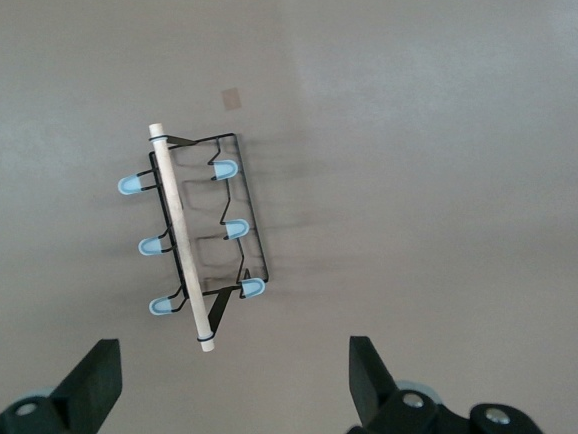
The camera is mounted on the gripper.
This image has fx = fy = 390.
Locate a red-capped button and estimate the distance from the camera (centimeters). not found
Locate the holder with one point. (x=180, y=239)
